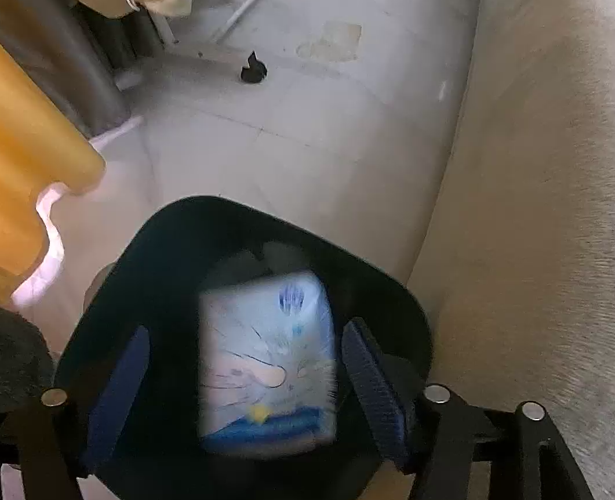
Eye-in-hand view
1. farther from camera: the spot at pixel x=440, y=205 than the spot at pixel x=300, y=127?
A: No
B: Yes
A
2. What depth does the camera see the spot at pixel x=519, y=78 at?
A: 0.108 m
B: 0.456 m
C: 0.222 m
C
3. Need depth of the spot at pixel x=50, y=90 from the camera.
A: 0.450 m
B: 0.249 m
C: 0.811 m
A
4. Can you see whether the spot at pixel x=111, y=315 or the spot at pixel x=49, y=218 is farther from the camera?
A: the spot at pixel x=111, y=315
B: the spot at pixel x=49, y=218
B
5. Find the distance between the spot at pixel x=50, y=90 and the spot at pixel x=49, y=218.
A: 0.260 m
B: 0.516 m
A
